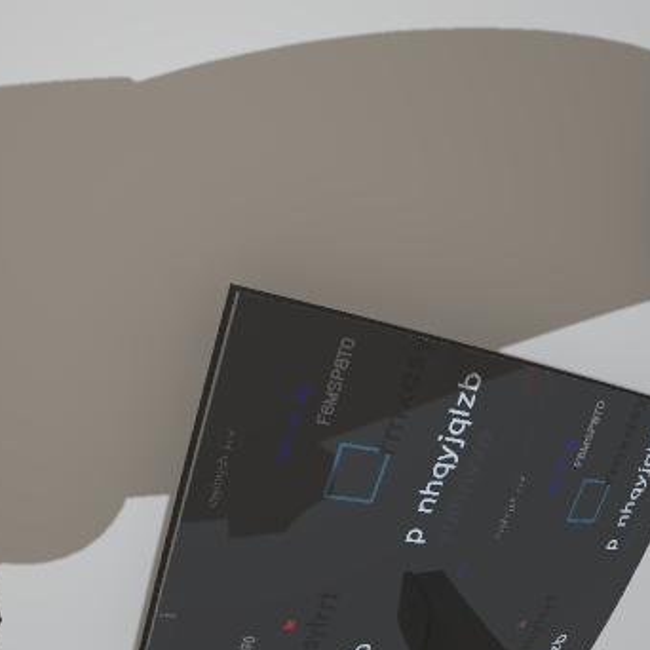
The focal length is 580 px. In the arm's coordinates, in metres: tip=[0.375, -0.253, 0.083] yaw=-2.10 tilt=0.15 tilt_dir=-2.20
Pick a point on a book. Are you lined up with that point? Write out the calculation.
Book: pixel (392, 491)
Spot straight below the gripper: (173, 470)
Error right in the picture ≈ 0.061 m
Error up in the picture ≈ -0.006 m
Picture right, in the arm's axes = (cos(yaw), sin(yaw)) = (cos(-2.10), sin(-2.10)) = (-0.505, -0.863)
Picture up, in the arm's axes = (-sin(yaw), cos(yaw)) = (0.863, -0.505)
Move = error right × picture right + error up × picture up = 0.061 × (-0.505, -0.863) + (-0.006) × (0.863, -0.505) = (-0.036, -0.050) m
Goal = tip + move = (0.375, -0.253) + (-0.036, -0.050) = (0.339, -0.303) m
Length of the move = √((-0.036)² + (-0.050)²) = 0.062 m
Lined up (within 0.02 m)? 0.062 ≥ 0.02, so no
